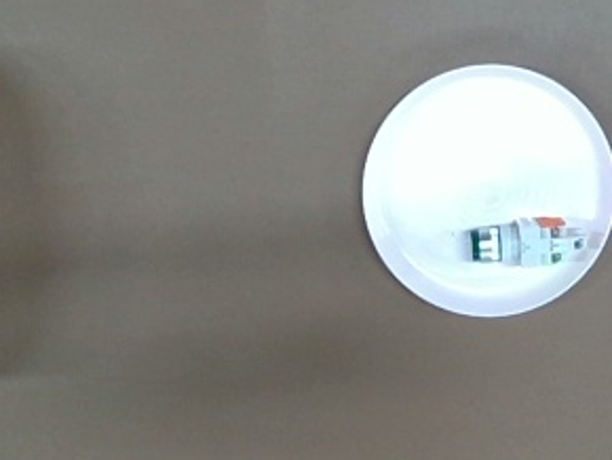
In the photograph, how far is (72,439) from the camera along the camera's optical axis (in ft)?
2.239

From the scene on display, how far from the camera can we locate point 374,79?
60.0 cm

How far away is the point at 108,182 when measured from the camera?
0.644 m

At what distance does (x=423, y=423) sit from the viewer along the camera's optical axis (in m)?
0.635

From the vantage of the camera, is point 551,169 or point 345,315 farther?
point 345,315

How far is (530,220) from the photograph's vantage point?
0.592 m

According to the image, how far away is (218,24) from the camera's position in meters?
0.612

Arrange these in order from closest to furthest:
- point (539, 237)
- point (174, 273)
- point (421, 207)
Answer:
1. point (539, 237)
2. point (421, 207)
3. point (174, 273)

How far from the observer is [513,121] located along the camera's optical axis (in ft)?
1.916

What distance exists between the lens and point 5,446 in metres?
0.692

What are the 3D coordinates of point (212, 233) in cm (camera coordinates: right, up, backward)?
(-6.9, -0.2, -63.7)

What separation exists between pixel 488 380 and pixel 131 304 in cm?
28.3

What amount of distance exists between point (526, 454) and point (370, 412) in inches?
5.00

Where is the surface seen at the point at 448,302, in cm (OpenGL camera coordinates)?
(10.7, -5.4, -60.5)

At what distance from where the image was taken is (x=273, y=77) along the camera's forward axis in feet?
2.007

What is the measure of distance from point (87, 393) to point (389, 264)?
0.264 meters

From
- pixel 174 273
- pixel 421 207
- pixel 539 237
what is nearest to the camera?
pixel 539 237

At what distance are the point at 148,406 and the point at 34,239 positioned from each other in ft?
0.514

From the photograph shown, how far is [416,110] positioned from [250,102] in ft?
0.409

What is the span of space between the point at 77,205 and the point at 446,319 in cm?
29.5

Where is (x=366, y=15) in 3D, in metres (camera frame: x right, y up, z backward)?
(0.045, 0.157, -0.594)

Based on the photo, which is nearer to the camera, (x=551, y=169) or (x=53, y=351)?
(x=551, y=169)
